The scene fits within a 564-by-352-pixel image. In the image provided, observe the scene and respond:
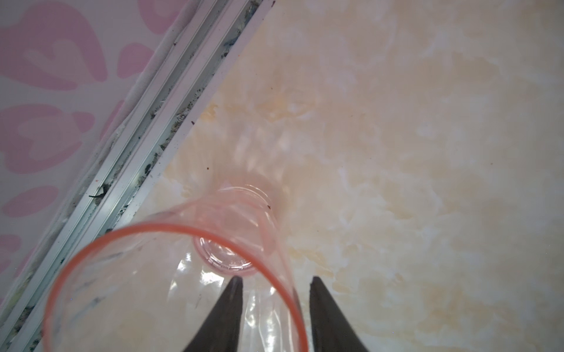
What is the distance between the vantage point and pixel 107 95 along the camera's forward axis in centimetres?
17.0

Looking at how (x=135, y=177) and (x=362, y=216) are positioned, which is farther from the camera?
(x=135, y=177)

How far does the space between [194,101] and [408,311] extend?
0.738 ft

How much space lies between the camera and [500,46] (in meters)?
0.128

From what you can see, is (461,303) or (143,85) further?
(143,85)

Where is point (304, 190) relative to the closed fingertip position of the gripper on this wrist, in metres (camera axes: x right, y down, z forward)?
(0.023, -0.041, 0.052)

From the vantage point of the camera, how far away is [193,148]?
0.146 meters

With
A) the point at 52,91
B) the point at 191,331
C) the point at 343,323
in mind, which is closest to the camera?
the point at 343,323

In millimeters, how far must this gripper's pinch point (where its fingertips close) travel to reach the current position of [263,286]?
68

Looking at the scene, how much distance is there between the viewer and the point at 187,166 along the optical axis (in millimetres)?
148

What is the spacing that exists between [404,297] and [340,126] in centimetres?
13.3

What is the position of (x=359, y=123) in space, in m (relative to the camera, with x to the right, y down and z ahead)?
(0.060, -0.034, 0.138)

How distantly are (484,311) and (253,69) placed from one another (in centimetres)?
24.2

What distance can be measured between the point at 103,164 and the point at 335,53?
0.233 metres

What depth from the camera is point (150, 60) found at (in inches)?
7.13

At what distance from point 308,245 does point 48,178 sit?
0.757 feet

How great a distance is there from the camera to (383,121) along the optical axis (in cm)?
13.7

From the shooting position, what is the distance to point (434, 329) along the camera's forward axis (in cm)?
15.4

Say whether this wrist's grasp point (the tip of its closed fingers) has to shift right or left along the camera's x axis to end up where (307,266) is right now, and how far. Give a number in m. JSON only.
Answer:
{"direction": "right", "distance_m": 0.027}

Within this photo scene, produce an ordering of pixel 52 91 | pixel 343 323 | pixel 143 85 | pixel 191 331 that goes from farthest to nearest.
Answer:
pixel 143 85
pixel 191 331
pixel 52 91
pixel 343 323

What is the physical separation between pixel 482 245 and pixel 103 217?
325mm

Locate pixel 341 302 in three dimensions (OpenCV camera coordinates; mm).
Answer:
(53, 94, 155)

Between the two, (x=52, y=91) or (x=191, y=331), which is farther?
(x=191, y=331)

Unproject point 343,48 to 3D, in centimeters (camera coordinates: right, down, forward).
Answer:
(4.7, -8.1, 13.3)

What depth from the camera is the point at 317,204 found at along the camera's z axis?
0.146m

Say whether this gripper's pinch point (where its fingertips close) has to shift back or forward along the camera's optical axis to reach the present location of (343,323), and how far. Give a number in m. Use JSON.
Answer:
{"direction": "back", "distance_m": 0.029}

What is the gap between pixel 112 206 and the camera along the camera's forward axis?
7.46 inches
